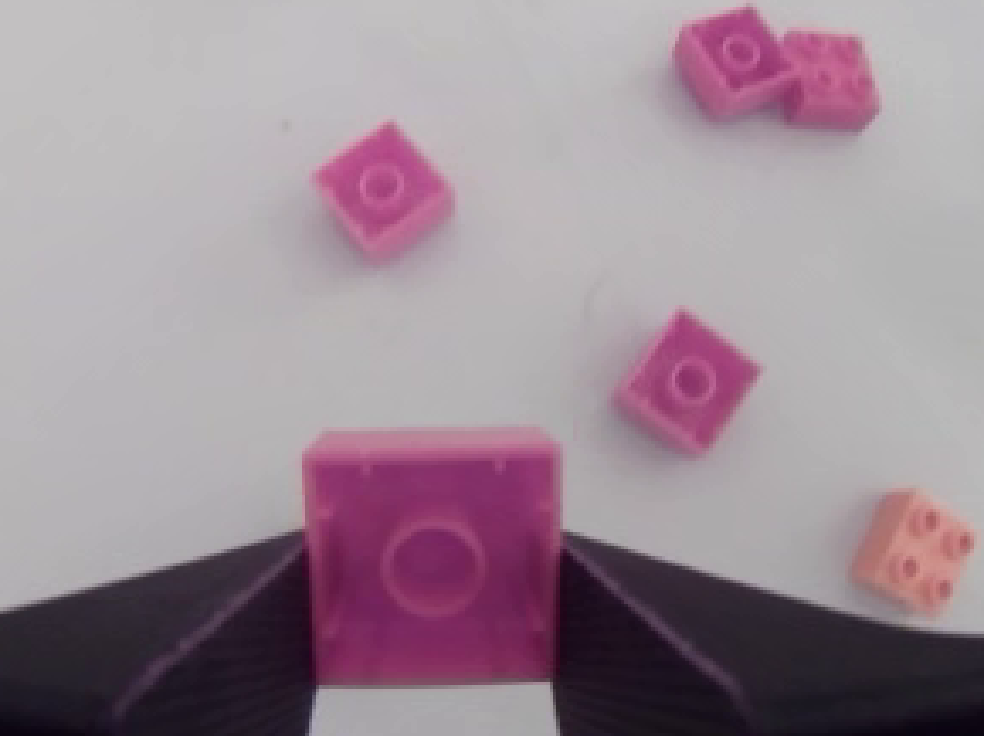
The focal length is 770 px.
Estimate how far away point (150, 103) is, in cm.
26.6
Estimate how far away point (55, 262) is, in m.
0.254
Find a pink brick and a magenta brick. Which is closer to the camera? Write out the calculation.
Pink brick: pixel (432, 500), depth ≈ 9.5 cm
Magenta brick: pixel (385, 191), depth ≈ 23.5 cm
Compare the depths: 9.5 < 23.5
Closer: pink brick
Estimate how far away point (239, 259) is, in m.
0.249
